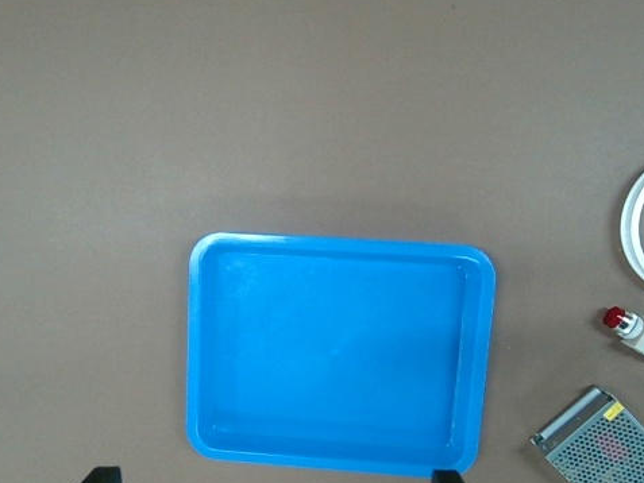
The blue tray has a width of 0.334 m.
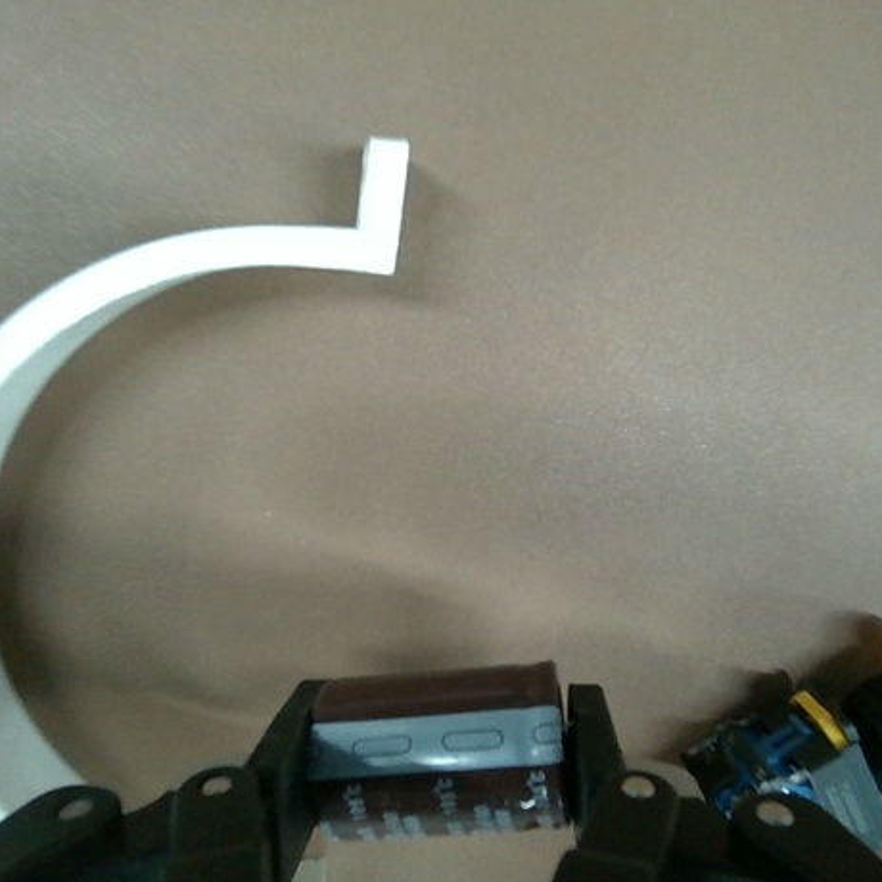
The capacitor at (443,752) has a width of 0.029 m.
